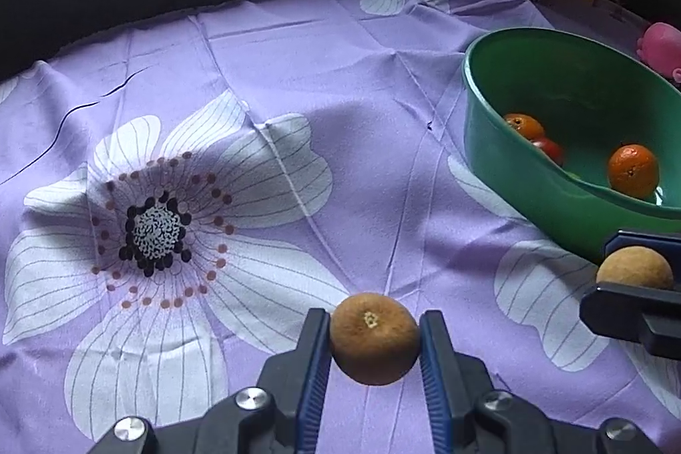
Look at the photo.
[request] Hit the small tan fruit at pixel [636, 266] from its left side, as seen in the image: would it move toward the picture's middle?
[reply] no
[request] Is the green bowl at pixel [595, 101] neither left of the centre nor in the exact middle of the photo?
[reply] yes
[request] For the shortest reach from an image edge to the small tan fruit at pixel [636, 266], should the arm enter from the right or left edge?
[reply] right
[request] If the green bowl at pixel [595, 101] were knocked straight sideways toward the farther of the photo's left and right edges, which edge would it head for, left or right?
[reply] left
